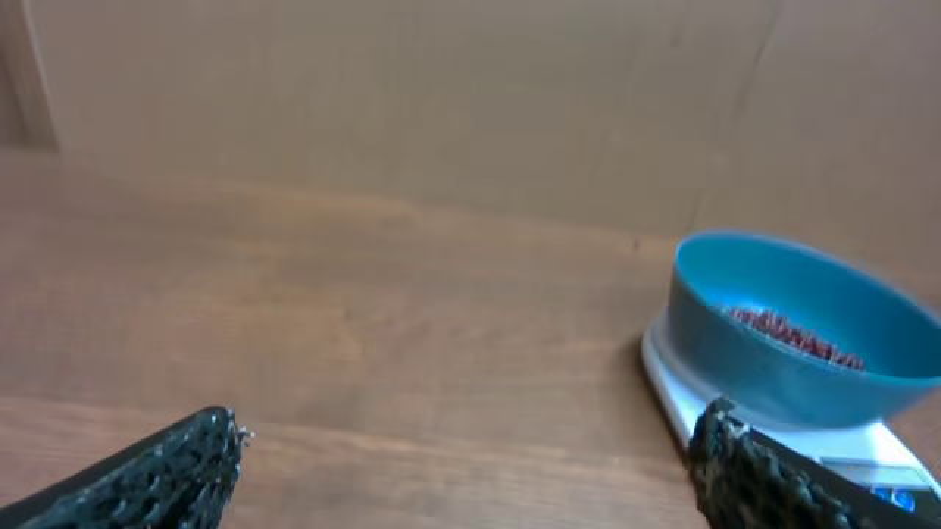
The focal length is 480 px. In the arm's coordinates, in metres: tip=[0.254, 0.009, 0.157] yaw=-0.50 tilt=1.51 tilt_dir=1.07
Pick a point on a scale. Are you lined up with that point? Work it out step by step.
Scale: pixel (860, 453)
Where the gripper would land if lowered straight down: below the image
Offset right in the image ≈ 0.278 m
Offset up in the image ≈ 0.145 m
Image right, in the arm's axes = (cos(yaw), sin(yaw)) = (cos(-0.50), sin(-0.50)) = (0.878, -0.479)
Image up, in the arm's axes = (-sin(yaw), cos(yaw)) = (0.479, 0.878)
Move = offset right × image right + offset up × image up = 0.278 × (0.878, -0.479) + 0.145 × (0.479, 0.878) = (0.314, -0.006) m
Goal = tip + move = (0.254, 0.009) + (0.314, -0.006) = (0.568, 0.003) m
Length of the move = √(0.314² + (-0.006)²) = 0.314 m
Lined up (within 0.02 m)? 0.314 ≥ 0.02, so no
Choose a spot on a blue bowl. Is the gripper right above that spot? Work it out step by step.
Blue bowl: pixel (740, 269)
Where the gripper would land if lowered straight down: below the image
Offset right in the image ≈ 0.238 m
Offset up in the image ≈ 0.280 m
Image right, in the arm's axes = (cos(yaw), sin(yaw)) = (cos(-0.50), sin(-0.50)) = (0.878, -0.479)
Image up, in the arm's axes = (-sin(yaw), cos(yaw)) = (0.479, 0.878)
Move = offset right × image right + offset up × image up = 0.238 × (0.878, -0.479) + 0.280 × (0.479, 0.878) = (0.343, 0.132) m
Goal = tip + move = (0.254, 0.009) + (0.343, 0.132) = (0.597, 0.141) m
Length of the move = √(0.343² + 0.132²) = 0.368 m
Lined up (within 0.02 m)? 0.368 ≥ 0.02, so no
